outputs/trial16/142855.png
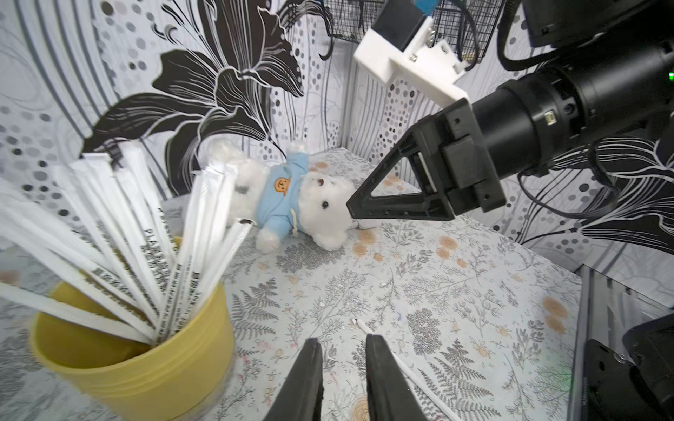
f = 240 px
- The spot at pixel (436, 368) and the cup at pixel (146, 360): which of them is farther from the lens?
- The spot at pixel (436, 368).
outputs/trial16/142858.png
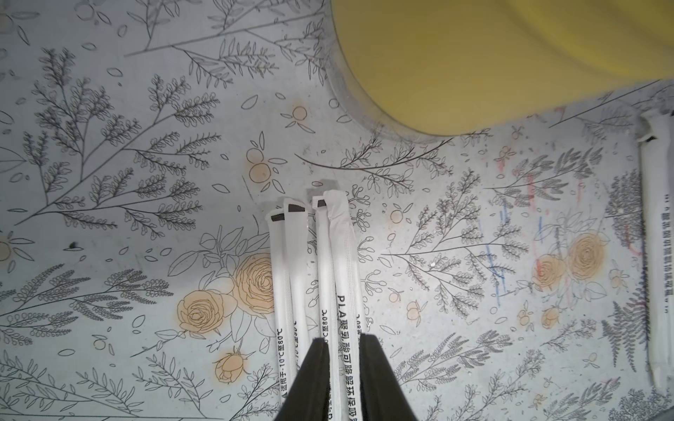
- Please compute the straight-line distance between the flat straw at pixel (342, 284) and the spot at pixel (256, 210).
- Around 71 millimetres, point to point.
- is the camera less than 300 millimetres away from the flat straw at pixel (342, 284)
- yep
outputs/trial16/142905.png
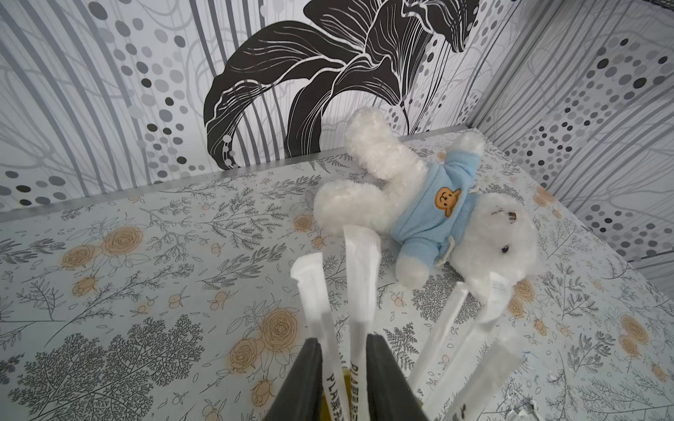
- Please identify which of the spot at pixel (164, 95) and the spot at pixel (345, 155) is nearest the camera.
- The spot at pixel (164, 95) sits closer.
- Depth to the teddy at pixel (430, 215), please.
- I'd estimate 314 millimetres.
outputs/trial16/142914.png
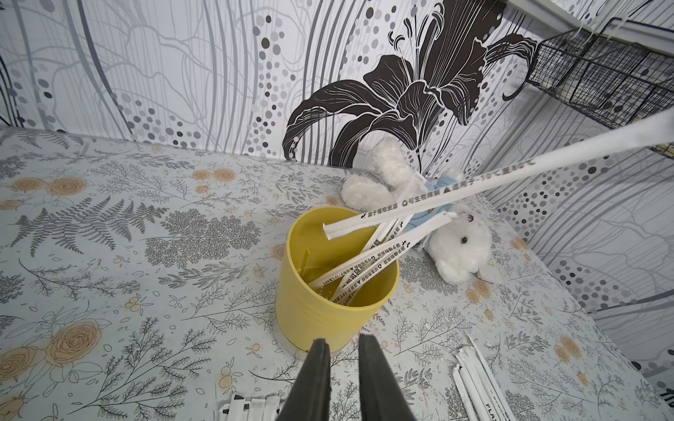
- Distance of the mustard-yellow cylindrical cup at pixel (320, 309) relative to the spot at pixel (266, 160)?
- Just about 424 millimetres.
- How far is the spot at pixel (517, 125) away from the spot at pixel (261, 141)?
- Approximately 747 millimetres.
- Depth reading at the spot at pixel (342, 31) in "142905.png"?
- I'd estimate 347 millimetres.
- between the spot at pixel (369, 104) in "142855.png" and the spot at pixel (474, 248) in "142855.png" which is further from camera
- The spot at pixel (369, 104) in "142855.png" is the farther one.
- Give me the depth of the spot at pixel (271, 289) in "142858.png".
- About 154 millimetres.
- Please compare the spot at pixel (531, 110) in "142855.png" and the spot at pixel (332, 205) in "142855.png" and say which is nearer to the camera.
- The spot at pixel (531, 110) in "142855.png", by the look of it.
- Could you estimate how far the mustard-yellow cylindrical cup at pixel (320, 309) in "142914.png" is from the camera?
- Its depth is about 201 millimetres.
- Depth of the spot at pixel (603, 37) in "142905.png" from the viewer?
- I'd estimate 451 millimetres.
